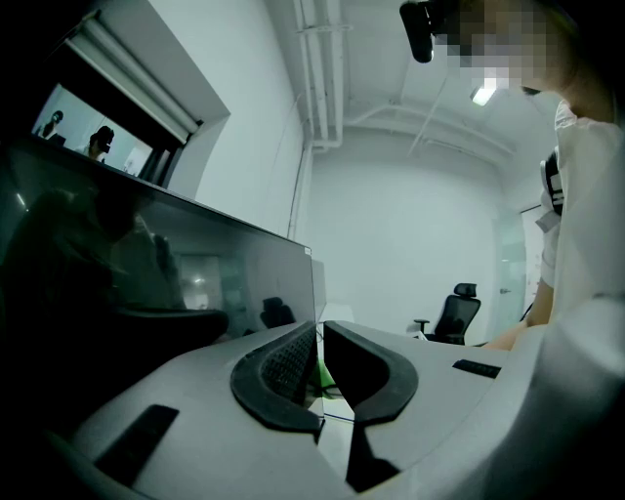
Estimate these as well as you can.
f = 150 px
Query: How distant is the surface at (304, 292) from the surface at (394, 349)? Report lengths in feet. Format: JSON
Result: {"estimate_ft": 0.6}
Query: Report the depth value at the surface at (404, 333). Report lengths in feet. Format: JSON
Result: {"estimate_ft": 5.2}
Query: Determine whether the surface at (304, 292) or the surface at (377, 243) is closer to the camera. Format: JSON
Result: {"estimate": "surface at (304, 292)"}
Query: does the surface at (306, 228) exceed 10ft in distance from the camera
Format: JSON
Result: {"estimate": false}
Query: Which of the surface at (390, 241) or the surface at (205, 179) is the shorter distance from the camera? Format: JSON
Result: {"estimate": "surface at (205, 179)"}
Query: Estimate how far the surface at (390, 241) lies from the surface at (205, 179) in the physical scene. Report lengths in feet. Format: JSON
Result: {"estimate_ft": 6.2}
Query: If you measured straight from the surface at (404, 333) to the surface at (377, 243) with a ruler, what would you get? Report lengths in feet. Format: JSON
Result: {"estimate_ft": 4.0}
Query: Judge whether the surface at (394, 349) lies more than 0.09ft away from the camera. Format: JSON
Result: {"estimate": true}
